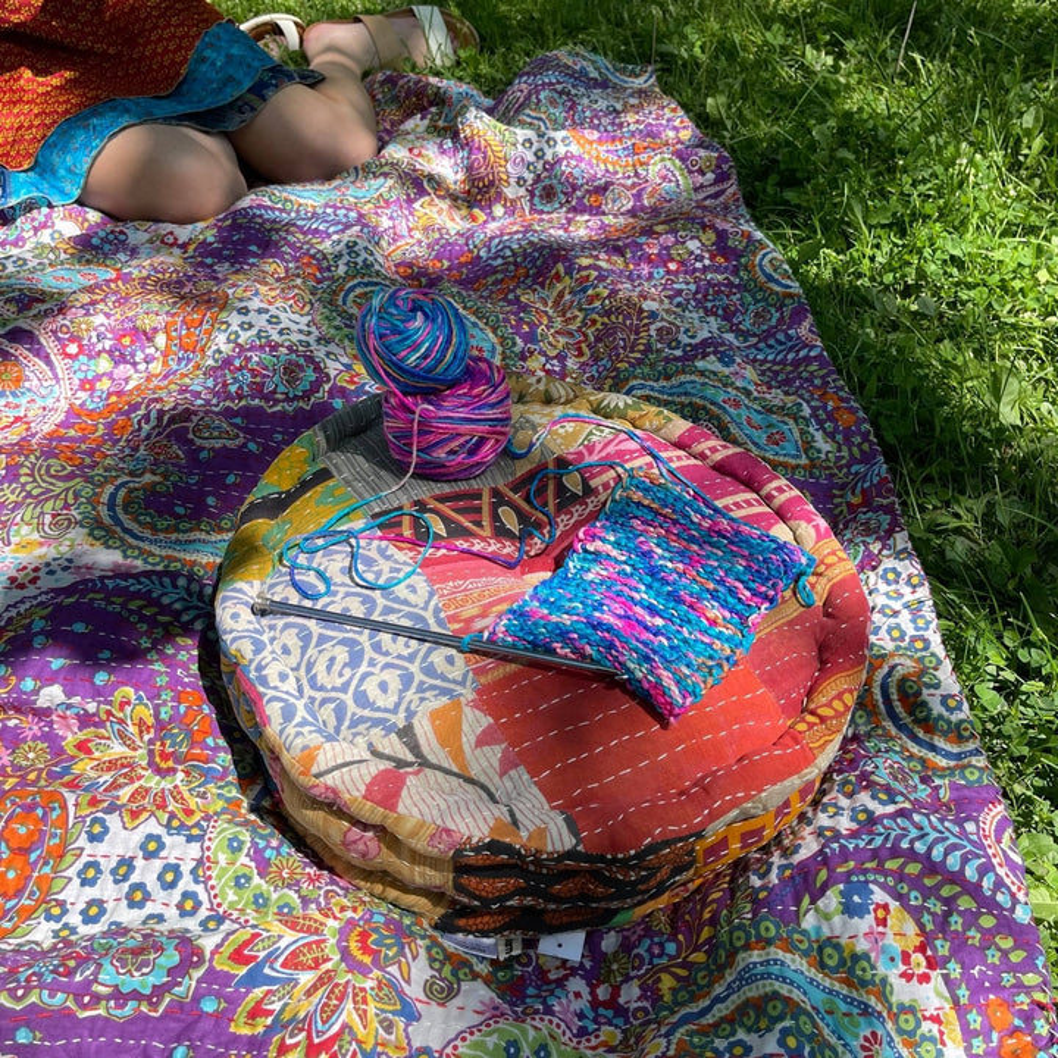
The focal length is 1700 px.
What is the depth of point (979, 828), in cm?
102.1
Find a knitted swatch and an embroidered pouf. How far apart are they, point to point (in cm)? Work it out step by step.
Knitted swatch: at (659, 594), depth ≈ 107.1 cm
Embroidered pouf: at (534, 728), depth ≈ 101.5 cm
Difference across the image ≈ 11.1 cm
Depth difference = 107.1 − 101.5 = 5.6 cm
Distance = √(difference across the image² + depth difference²) = √(11.1² + 5.6²) = 12.4 cm
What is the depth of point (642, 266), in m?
1.48
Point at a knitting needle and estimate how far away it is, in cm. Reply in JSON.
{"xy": [426, 637], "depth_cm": 104.7}
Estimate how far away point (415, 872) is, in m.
0.99
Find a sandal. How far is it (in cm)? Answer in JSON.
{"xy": [432, 30], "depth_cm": 188.4}
